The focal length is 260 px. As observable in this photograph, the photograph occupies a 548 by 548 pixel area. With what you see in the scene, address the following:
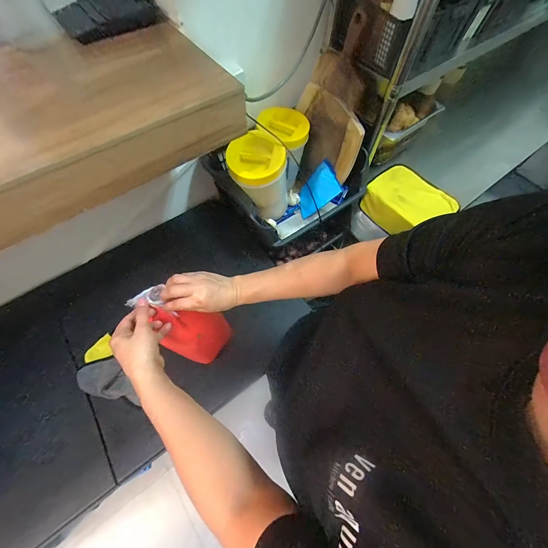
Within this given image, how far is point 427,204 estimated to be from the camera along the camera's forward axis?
2.724 ft

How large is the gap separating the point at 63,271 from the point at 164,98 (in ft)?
2.45

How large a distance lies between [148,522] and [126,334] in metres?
1.25

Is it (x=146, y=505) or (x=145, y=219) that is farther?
(x=146, y=505)

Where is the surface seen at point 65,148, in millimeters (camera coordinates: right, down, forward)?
(-313, -190, 390)

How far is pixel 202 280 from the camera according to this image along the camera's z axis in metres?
0.45

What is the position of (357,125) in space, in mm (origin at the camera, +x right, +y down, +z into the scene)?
(232, -415, 718)

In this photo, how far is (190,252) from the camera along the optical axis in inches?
36.50

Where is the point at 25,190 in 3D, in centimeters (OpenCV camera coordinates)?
(-37.4, -12.6, 39.2)

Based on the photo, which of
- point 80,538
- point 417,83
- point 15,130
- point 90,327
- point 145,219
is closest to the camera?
point 15,130

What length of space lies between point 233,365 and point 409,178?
836 mm

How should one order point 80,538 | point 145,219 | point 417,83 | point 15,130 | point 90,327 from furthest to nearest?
point 80,538 > point 145,219 > point 90,327 > point 417,83 > point 15,130

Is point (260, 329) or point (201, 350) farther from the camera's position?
point (260, 329)

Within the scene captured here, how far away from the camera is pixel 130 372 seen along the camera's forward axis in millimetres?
366

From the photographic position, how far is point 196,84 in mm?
455

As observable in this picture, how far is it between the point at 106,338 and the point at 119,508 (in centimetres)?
89.3

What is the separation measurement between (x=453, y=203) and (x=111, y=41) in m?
1.00

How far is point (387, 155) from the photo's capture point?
893mm

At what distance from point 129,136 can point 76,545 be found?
1581 mm

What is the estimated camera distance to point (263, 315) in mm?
713

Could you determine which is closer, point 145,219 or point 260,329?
point 260,329

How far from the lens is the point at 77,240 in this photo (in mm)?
893

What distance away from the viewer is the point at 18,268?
81.1 centimetres
